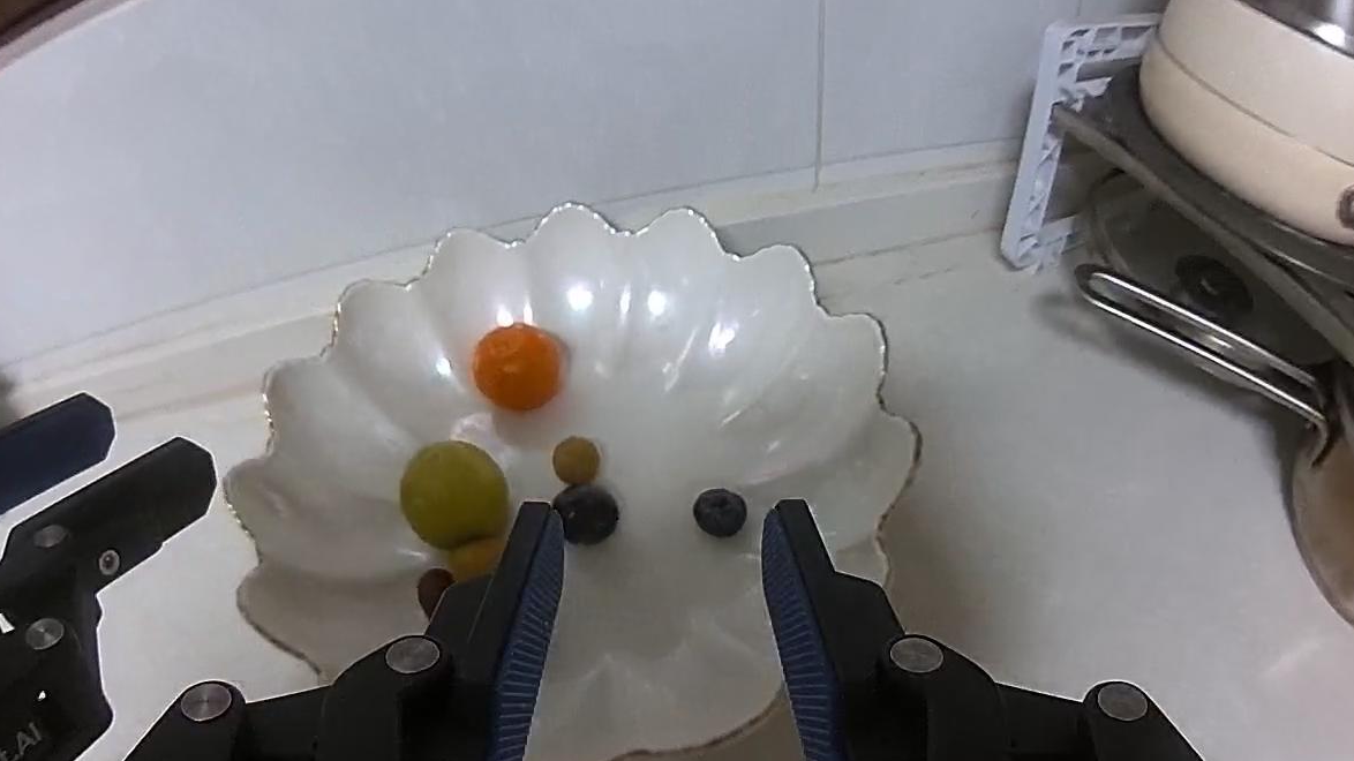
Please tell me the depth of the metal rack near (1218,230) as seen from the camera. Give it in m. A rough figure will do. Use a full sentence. In camera coordinates, the metal rack near (1218,230) has a depth of 0.24 m.
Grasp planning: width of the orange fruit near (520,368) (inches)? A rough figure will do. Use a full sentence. From the image, the width of the orange fruit near (520,368) is estimated at 2 in.
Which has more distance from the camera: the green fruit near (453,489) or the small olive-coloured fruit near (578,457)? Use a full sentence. Of the small olive-coloured fruit near (578,457) and the green fruit near (453,489), the more distant from the viewpoint is the small olive-coloured fruit.
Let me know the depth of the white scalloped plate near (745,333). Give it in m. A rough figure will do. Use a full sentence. From the lens, the white scalloped plate near (745,333) is about 0.35 m away.
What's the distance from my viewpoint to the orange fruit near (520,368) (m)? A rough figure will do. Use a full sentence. From the viewpoint of this photo, the orange fruit near (520,368) is 0.35 m away.
